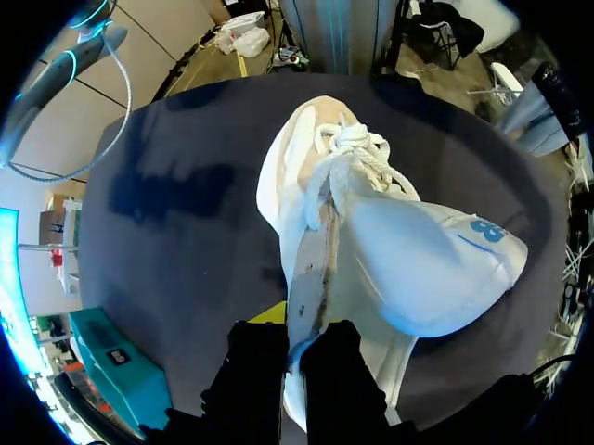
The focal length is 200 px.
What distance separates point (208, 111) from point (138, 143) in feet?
0.784

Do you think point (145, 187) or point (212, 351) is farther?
point (145, 187)

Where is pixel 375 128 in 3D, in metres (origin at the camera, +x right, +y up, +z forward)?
(0.113, 0.139, 0.235)

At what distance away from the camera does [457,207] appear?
0.203m

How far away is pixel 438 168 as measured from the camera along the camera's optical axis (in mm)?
213

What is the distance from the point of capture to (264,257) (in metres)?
0.252

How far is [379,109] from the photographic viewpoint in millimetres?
236

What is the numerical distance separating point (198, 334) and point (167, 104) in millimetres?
511

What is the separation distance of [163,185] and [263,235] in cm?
22.9

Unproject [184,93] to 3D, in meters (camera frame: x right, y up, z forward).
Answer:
(-0.260, 0.314, 0.325)

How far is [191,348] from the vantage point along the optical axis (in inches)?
10.50

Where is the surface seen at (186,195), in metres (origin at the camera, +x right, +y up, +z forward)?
(-0.182, 0.053, 0.289)

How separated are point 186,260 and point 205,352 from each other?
16.5 centimetres

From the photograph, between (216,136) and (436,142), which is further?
(216,136)

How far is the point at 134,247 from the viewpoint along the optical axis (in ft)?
1.028

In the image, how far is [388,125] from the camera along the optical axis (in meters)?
0.231

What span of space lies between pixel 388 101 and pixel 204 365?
540 millimetres

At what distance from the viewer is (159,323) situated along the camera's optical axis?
0.286 meters

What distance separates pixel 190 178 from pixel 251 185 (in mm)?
121

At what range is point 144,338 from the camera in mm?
295

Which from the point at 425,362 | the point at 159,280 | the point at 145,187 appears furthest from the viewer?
the point at 145,187

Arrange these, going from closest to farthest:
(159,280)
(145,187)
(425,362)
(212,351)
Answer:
(425,362)
(212,351)
(159,280)
(145,187)

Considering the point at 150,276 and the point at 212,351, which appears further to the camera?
the point at 150,276
